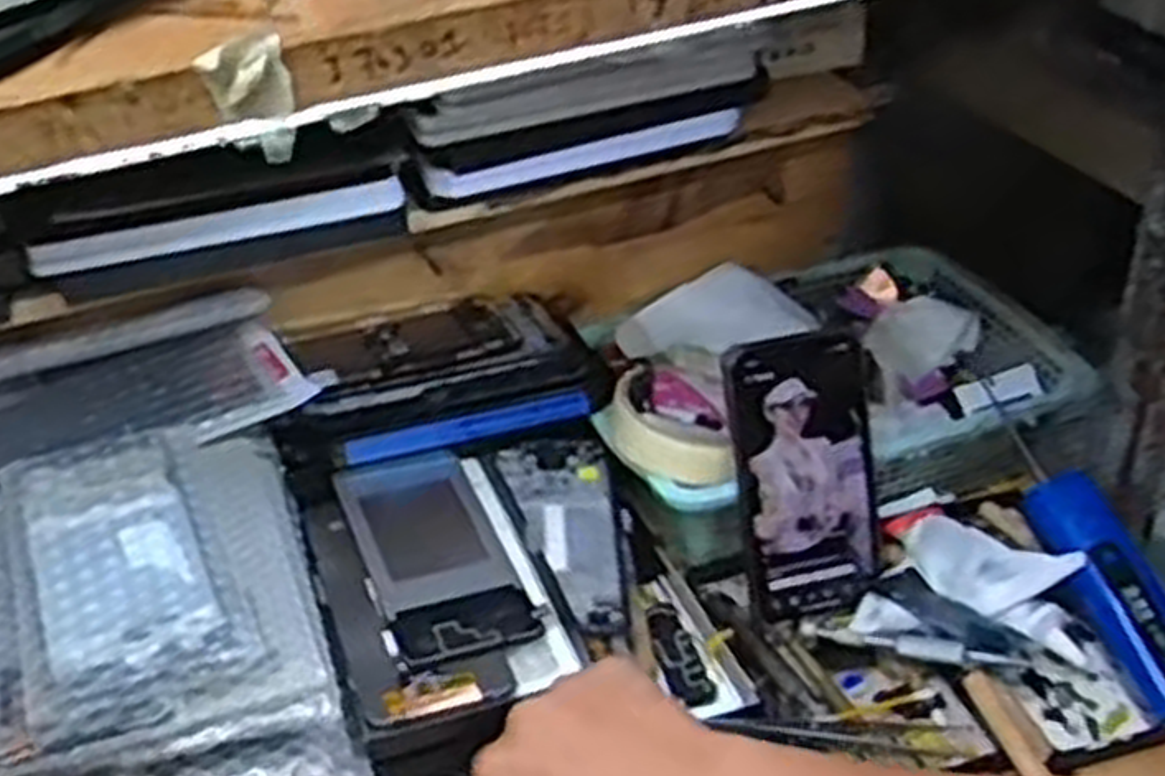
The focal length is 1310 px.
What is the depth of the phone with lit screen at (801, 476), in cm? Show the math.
Edges: (794, 334), (825, 612)
Physical span ≈ 14.6 cm
Span in pixels = √((825 − 794)² + (612 − 334)²) = 280 px
Distance = focal length × physical span / span in pixels = 1310 × 14.6 / 280 = 68.3 cm
